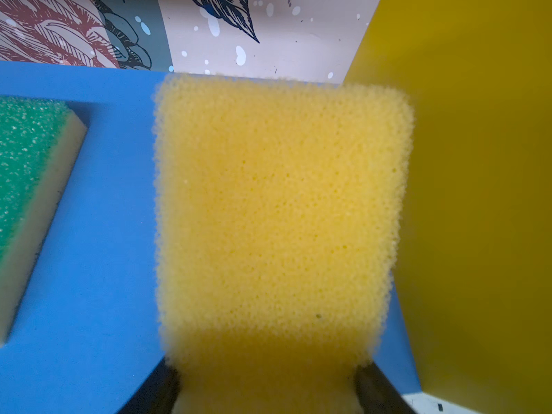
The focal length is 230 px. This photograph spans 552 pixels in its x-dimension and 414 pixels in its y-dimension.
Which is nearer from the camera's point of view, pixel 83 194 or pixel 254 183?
pixel 254 183

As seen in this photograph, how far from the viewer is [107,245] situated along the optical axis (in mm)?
119

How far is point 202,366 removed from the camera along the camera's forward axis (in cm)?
6.9

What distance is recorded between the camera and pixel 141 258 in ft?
0.391

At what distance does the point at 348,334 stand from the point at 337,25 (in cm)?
41.9

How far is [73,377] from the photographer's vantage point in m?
0.097

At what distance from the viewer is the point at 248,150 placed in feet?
0.201

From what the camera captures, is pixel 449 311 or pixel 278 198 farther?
pixel 449 311

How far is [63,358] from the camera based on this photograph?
99mm

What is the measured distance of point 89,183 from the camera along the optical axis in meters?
0.130

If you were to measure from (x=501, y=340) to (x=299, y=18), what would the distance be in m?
0.405

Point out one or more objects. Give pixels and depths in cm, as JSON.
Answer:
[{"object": "yellow side panel", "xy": [510, 214], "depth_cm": 8.0}]

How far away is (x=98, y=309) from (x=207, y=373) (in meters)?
0.074

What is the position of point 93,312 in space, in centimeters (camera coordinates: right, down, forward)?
(-8.6, 4.6, 10.7)

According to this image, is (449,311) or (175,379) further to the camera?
(449,311)

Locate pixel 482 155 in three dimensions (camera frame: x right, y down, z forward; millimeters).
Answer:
(76, -18, 89)

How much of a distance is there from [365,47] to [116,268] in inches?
7.90

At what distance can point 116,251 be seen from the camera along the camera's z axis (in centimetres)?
11.8
